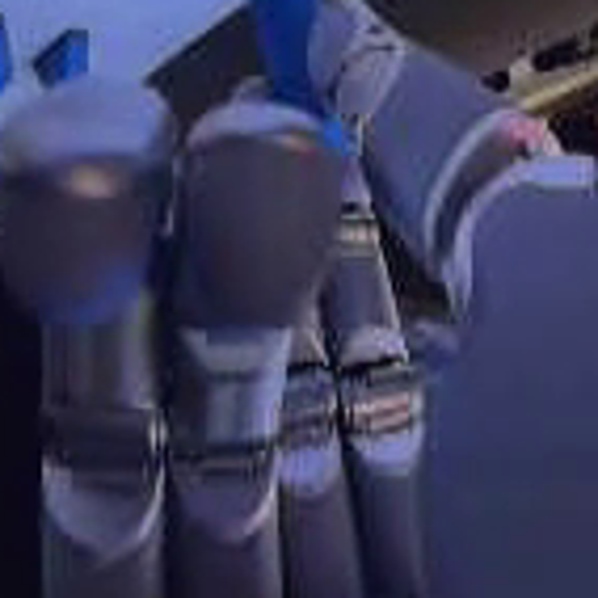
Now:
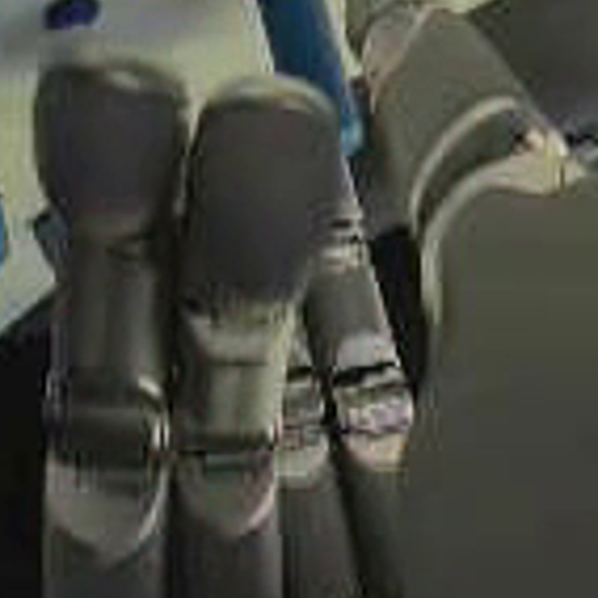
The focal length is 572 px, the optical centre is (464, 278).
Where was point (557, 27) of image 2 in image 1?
out of view
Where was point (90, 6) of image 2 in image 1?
out of view
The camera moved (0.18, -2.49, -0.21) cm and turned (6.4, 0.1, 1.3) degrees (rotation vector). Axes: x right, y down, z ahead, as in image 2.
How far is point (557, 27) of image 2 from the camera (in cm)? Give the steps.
Same point in image 1: out of view, so can't triangulate
Depth by eye ≈ 30.4 cm
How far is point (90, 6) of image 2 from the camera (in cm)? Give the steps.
Same point in image 1: out of view, so can't triangulate
Depth by eye ≈ 10.2 cm
